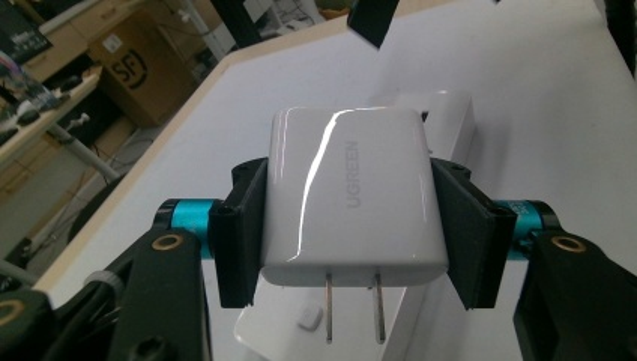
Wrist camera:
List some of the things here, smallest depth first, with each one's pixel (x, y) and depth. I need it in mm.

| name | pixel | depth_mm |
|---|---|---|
| white power strip | [284, 324] | 175 |
| brown cardboard box | [141, 74] | 2375 |

